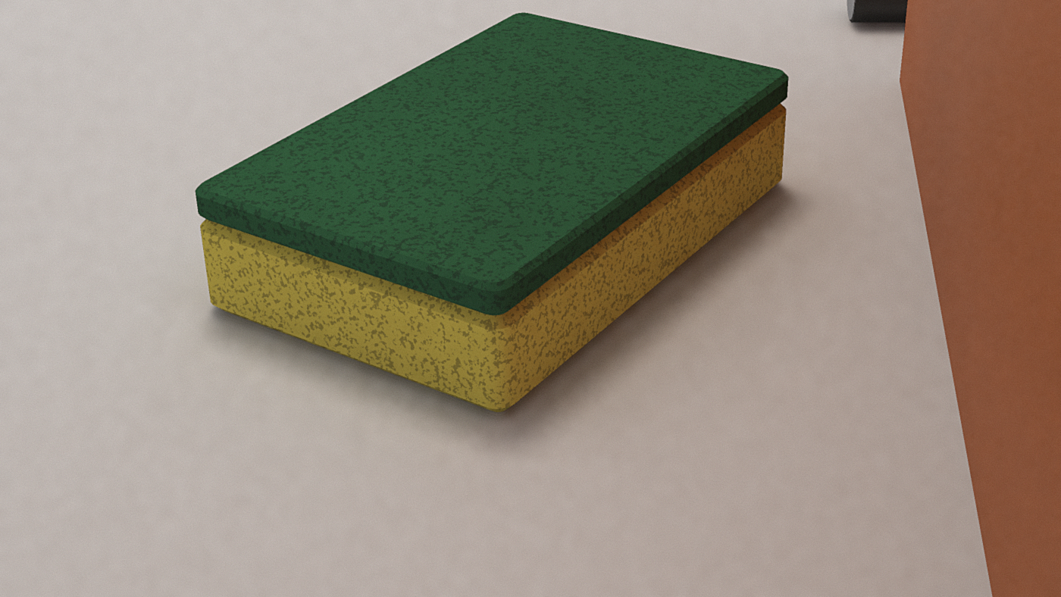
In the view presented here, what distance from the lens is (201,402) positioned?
271mm

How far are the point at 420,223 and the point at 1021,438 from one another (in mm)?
106

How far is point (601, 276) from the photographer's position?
0.278 meters

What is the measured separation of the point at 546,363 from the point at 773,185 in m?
0.083

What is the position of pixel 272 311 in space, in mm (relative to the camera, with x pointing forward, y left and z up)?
(285, 45, -2)

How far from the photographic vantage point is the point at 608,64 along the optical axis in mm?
328

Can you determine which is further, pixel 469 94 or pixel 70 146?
pixel 70 146

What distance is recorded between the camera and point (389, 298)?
266 millimetres

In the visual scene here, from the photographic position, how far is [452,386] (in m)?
0.267

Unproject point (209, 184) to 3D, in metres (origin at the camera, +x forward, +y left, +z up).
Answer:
(0.284, 0.056, 0.020)

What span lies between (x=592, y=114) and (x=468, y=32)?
0.115 m

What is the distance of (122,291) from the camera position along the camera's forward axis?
30.3 cm

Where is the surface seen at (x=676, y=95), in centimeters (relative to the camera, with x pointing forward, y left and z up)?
(31.4, -2.8, 3.9)

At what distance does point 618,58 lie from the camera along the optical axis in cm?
33.0

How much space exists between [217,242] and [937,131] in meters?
0.136

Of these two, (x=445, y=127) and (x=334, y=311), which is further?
(x=445, y=127)

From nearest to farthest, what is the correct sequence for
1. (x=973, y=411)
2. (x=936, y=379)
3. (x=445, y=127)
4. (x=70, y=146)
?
(x=973, y=411)
(x=936, y=379)
(x=445, y=127)
(x=70, y=146)

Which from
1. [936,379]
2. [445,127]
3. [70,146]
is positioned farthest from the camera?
[70,146]

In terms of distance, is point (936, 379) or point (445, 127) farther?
point (445, 127)

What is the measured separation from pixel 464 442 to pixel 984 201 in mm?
89

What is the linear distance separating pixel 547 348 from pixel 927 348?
2.63 inches

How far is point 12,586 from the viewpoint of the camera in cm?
23.1

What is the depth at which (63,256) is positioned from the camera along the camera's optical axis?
12.41 inches
